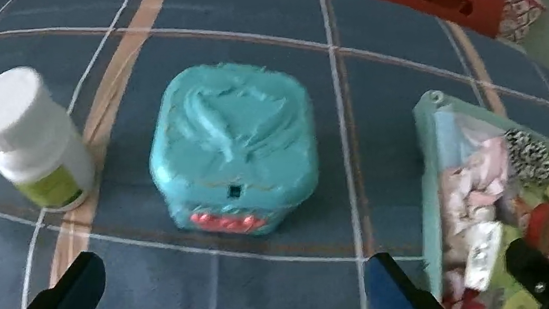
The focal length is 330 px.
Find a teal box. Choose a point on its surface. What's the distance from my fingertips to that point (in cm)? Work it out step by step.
Where the fingertips would meet: at (231, 250), depth ~ 13.1 cm
Teal box: at (234, 161), depth ~ 15.3 cm
Forward = object depth - fingertip depth = 15.3 - 13.1 = 2.2 cm
Right of the fingertips ~ 0.1 cm
Down from the fingertips ~ -3.7 cm
Straight-line distance = sqrt(forward**2 + right**2 + down**2) = sqrt(2.2**2 + 0.1**2 + (-3.7)**2) = 4.3 cm
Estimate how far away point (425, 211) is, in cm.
22.9
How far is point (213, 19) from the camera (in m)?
0.334
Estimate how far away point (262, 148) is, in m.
0.157
